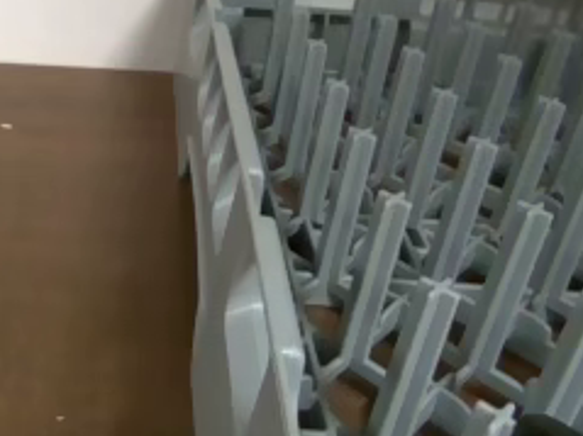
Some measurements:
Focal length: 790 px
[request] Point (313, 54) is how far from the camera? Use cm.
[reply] It's 43.8 cm away.
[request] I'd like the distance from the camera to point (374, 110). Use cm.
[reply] Around 57.3 cm.
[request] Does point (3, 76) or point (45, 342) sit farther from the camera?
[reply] I think point (3, 76).
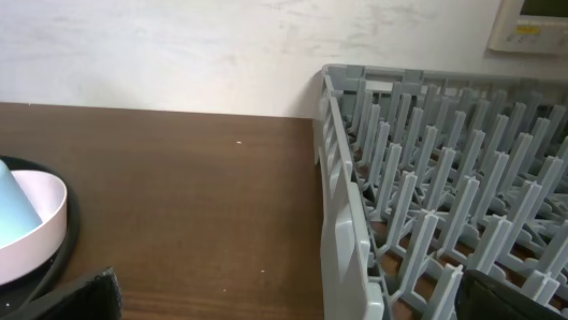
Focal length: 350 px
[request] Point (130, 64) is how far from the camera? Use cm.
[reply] It's 57.8 cm away.
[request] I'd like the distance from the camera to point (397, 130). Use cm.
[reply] Around 54.9 cm.
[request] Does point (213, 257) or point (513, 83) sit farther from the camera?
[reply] I think point (513, 83).
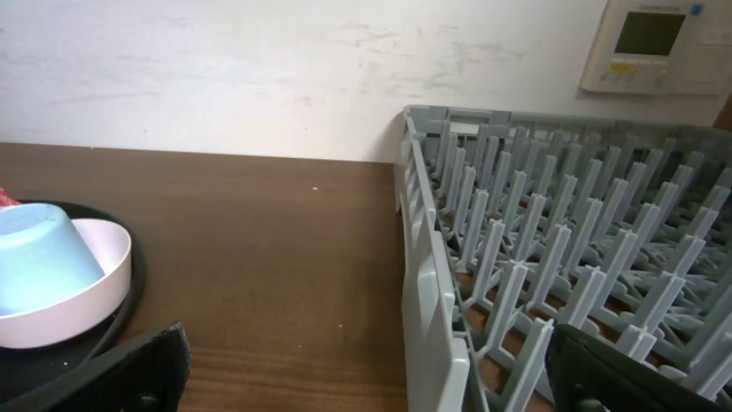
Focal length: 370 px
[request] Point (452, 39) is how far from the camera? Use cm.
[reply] It's 52.7 cm away.
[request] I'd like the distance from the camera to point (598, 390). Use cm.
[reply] Around 7.5 cm.
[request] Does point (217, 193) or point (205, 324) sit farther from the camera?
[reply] I think point (217, 193).
